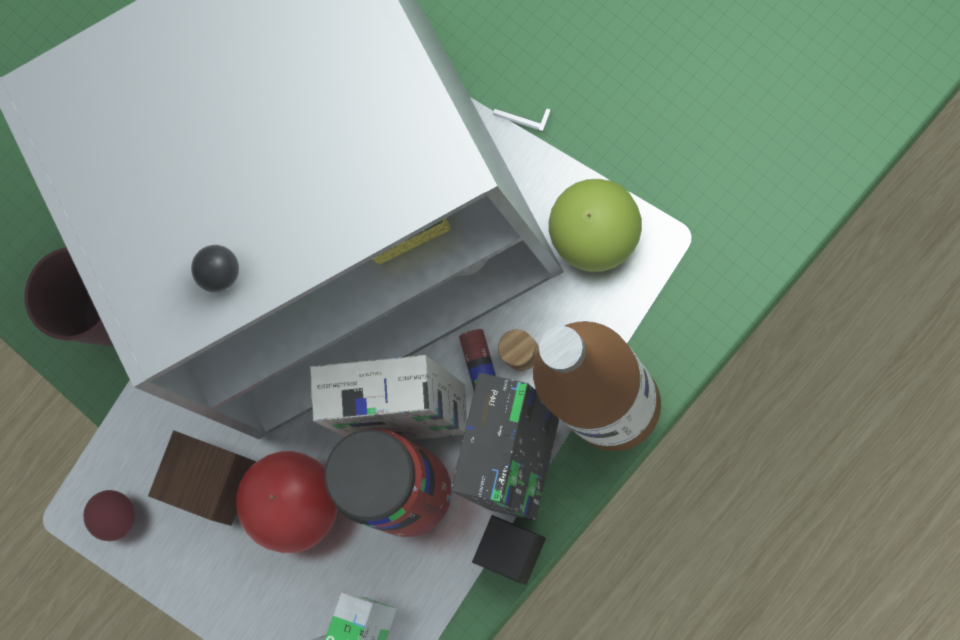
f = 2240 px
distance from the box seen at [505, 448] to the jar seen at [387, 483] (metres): 0.10
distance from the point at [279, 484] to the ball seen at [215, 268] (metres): 0.30
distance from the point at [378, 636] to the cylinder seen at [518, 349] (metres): 0.26
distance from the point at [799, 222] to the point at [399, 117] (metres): 0.41
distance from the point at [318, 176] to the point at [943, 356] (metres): 1.34
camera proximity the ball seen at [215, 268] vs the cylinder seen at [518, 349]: ball
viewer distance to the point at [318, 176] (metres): 1.57
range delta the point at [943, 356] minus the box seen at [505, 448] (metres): 1.06
